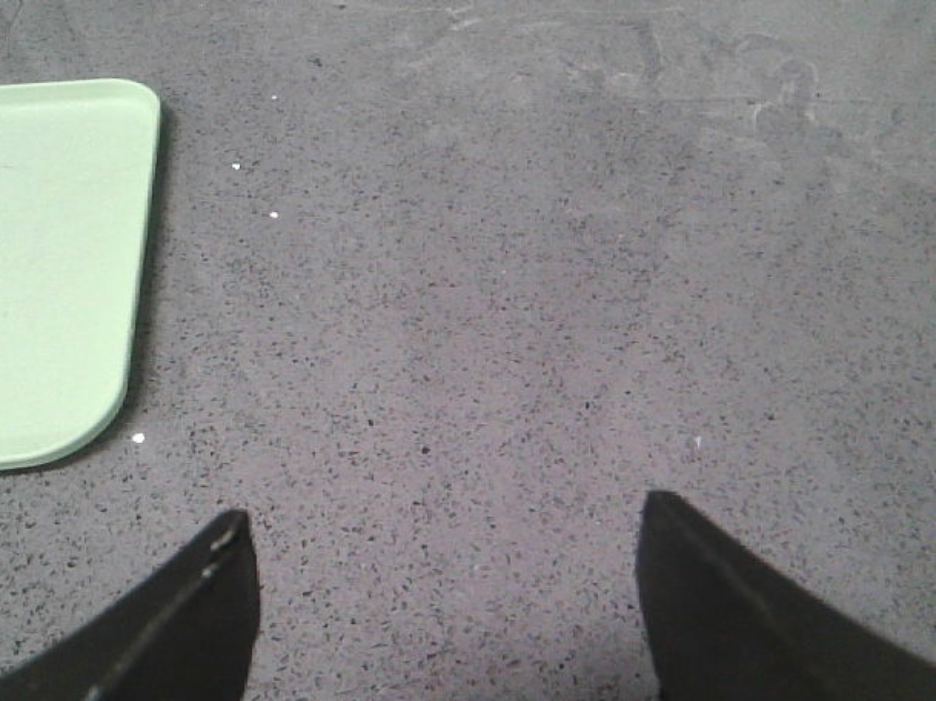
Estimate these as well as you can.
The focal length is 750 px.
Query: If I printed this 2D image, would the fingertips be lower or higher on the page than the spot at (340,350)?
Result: lower
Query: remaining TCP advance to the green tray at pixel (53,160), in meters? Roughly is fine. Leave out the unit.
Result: 0.34
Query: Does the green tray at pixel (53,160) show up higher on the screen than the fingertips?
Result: yes
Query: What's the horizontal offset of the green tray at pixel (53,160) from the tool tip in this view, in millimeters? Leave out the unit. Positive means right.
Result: -222
